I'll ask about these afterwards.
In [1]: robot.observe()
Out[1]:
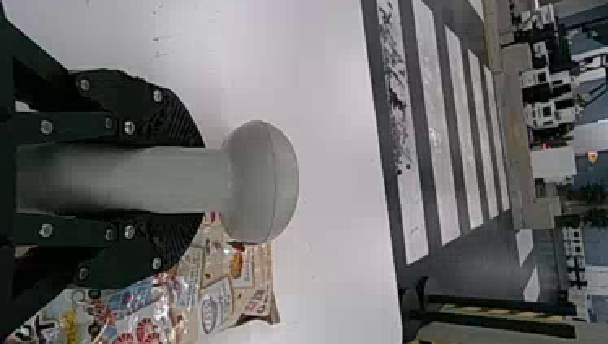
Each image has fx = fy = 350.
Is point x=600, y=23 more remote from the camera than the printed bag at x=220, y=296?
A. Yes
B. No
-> A
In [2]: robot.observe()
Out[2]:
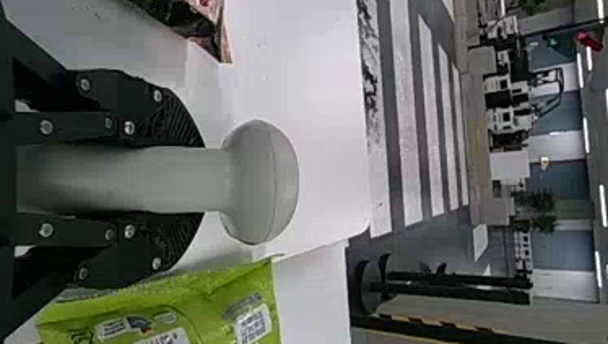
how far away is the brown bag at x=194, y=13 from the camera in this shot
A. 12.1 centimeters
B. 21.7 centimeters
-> B
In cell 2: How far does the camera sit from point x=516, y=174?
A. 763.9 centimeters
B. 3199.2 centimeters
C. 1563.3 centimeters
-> A
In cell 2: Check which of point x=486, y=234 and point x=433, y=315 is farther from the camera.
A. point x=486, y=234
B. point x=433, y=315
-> A
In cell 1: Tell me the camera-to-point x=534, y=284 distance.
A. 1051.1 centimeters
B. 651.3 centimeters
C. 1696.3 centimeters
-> B
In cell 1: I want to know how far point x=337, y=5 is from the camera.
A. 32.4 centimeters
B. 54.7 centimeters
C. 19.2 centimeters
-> B
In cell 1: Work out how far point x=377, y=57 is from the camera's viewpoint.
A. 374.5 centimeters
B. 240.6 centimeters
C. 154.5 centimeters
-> B
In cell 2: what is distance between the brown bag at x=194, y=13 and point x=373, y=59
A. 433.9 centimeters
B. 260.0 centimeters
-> B
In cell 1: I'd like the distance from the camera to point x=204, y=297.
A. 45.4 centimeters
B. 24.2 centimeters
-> B
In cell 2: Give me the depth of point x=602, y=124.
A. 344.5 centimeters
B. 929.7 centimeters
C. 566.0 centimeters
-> B
